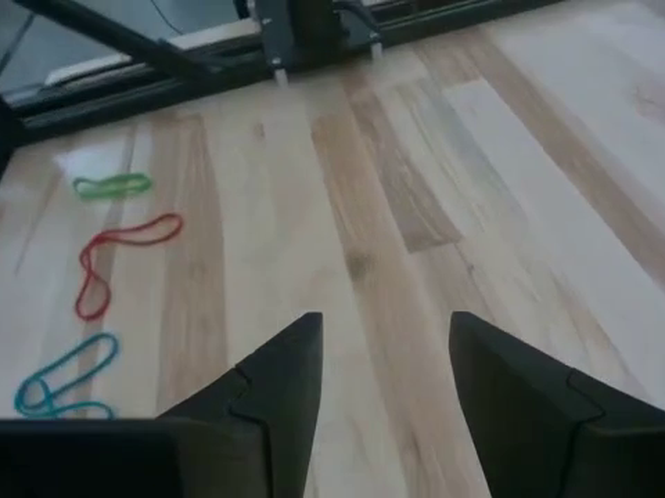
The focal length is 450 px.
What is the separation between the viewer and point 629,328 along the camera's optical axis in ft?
0.81

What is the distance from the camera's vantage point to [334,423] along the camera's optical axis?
245mm

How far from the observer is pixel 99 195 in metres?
0.42

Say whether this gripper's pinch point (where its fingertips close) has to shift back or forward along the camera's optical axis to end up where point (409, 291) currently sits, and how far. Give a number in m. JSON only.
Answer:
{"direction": "forward", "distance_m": 0.182}

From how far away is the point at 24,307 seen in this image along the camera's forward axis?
0.35 m

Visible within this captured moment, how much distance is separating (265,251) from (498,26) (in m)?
0.37

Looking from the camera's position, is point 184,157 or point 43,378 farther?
point 184,157

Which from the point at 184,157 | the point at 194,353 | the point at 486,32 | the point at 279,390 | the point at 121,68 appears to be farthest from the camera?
the point at 121,68

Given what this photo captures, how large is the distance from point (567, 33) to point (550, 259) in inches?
11.77

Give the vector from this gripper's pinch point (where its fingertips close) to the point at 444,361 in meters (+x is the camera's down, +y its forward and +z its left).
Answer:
(0.046, 0.147, -0.050)

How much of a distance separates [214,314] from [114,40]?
32.0cm

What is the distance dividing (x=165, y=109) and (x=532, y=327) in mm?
433

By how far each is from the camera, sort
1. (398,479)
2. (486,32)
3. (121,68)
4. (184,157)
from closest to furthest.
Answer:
(398,479) < (184,157) < (486,32) < (121,68)

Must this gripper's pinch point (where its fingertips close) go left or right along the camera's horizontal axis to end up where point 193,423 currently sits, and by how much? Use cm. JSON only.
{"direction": "left", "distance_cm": 2.5}

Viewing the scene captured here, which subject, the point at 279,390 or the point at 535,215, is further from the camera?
the point at 535,215

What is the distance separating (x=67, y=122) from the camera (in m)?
0.50

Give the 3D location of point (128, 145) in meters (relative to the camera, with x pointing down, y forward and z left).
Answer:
(-0.106, 0.466, 0.210)

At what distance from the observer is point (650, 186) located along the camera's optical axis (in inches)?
12.14

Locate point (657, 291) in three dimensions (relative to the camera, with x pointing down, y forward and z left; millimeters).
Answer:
(25, 258, -192)

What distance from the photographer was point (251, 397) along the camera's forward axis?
0.211 feet

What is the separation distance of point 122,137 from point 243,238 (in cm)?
22.8

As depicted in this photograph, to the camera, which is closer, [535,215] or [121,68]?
[535,215]

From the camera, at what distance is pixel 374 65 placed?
47.9cm

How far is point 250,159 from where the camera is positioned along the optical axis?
413mm

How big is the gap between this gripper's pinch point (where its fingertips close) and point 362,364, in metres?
0.16

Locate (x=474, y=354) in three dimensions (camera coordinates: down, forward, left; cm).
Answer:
(2.1, 9.0, -2.9)

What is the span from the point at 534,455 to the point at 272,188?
0.33 m
